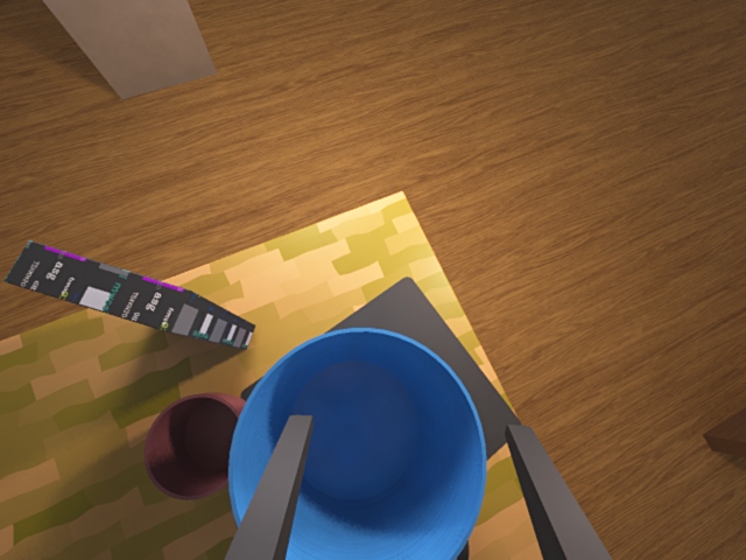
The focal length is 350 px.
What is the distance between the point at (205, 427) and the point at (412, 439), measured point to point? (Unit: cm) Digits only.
29.0
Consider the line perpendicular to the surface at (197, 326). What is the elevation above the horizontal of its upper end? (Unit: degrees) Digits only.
0
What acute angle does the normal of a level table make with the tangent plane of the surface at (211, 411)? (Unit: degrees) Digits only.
90
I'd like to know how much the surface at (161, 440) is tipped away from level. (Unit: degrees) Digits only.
88
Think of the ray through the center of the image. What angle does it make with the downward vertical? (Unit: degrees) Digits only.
15
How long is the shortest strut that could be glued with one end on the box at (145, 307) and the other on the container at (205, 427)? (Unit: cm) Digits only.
5.9
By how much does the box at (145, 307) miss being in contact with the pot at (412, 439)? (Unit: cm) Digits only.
7.2
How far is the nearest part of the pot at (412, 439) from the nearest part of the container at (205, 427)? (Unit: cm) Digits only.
2.0
